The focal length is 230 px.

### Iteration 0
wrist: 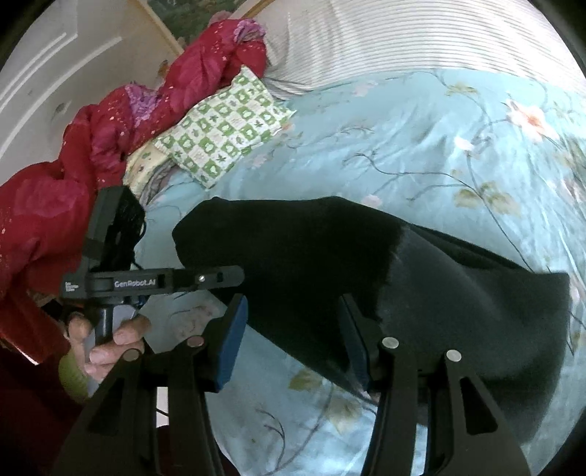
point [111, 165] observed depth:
427 millimeters
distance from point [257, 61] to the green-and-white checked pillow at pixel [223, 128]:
253 millimeters

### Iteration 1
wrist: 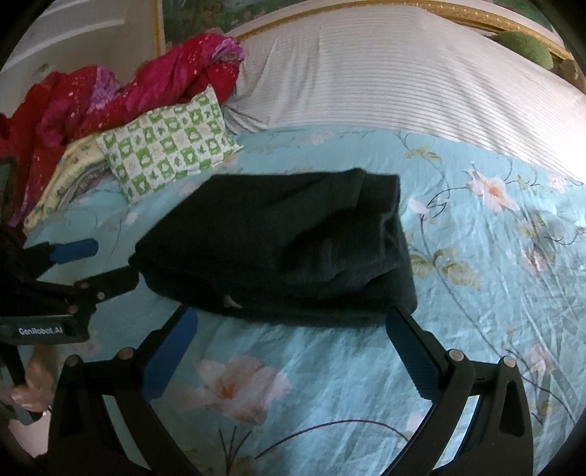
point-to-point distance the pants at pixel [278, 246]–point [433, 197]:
253 millimeters
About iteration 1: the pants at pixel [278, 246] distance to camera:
160 millimeters
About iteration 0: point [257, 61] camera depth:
510 millimeters
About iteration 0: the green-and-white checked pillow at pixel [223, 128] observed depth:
534 millimeters
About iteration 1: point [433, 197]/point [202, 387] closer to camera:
point [202, 387]
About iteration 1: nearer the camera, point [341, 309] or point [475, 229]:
point [341, 309]
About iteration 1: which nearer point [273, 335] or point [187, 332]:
point [187, 332]
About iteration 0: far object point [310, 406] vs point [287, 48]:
point [287, 48]
